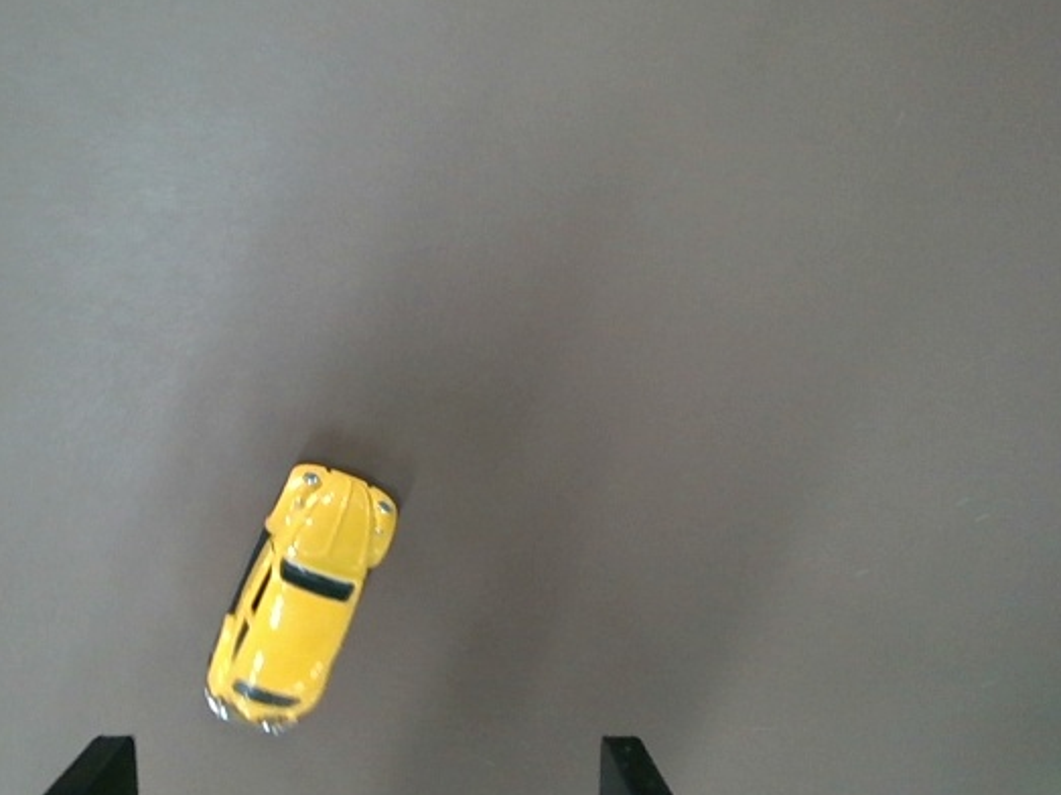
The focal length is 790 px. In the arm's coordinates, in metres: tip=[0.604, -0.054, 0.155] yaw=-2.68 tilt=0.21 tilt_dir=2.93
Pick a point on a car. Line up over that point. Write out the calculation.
Car: pixel (299, 595)
Spot straight below the gripper: (333, 537)
Offset right in the picture ≈ -0.013 m
Offset up in the picture ≈ -0.020 m
Picture right, in the arm's axes = (cos(yaw), sin(yaw)) = (cos(-2.68), sin(-2.68)) = (-0.895, -0.445)
Picture up, in the arm's axes = (-sin(yaw), cos(yaw)) = (0.445, -0.895)
Move = offset right × picture right + offset up × picture up = -0.013 × (-0.895, -0.445) + (-0.020) × (0.445, -0.895) = (0.003, 0.024) m
Goal = tip + move = (0.604, -0.054) + (0.003, 0.024) = (0.607, -0.030) m
Length of the move = √(0.003² + 0.024²) = 0.024 m
Lined up already (within 0.02 m)? 0.024 ≥ 0.02, so no
